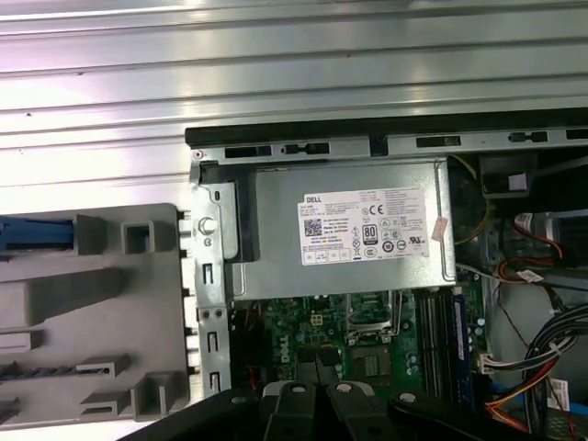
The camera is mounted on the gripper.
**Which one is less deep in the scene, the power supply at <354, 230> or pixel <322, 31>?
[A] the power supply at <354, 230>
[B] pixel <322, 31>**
[A] the power supply at <354, 230>

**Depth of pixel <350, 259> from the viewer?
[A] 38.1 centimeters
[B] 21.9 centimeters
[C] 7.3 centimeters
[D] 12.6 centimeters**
[B] 21.9 centimeters

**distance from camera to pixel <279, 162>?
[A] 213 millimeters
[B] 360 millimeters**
[A] 213 millimeters

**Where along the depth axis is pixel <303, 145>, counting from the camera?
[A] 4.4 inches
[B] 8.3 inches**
[B] 8.3 inches

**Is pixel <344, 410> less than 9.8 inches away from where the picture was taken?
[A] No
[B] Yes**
[B] Yes

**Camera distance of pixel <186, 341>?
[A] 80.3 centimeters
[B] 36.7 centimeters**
[B] 36.7 centimeters

